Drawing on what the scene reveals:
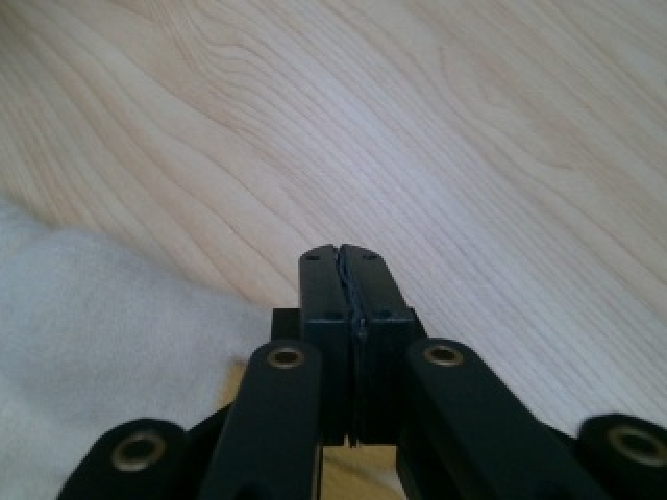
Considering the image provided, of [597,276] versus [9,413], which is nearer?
[9,413]

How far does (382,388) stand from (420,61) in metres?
0.167

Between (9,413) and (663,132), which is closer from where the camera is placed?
(9,413)

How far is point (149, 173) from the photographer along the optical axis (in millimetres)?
181

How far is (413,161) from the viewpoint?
0.183m

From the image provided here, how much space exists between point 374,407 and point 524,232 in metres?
0.118

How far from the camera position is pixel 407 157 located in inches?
7.25

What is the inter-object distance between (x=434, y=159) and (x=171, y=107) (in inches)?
4.50

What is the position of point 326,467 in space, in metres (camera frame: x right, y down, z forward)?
(-0.002, 0.068, 0.140)

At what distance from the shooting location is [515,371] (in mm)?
154

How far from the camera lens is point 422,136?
18.8 cm

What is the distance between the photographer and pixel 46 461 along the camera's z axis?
0.140 metres

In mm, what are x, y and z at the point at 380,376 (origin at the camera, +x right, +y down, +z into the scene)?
(8, 21, 77)

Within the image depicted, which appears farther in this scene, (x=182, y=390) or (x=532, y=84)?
(x=532, y=84)

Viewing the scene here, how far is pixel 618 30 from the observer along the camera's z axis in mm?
208

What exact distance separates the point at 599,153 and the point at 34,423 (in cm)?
22.9

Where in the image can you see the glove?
(46, 334)

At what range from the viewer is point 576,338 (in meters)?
0.159
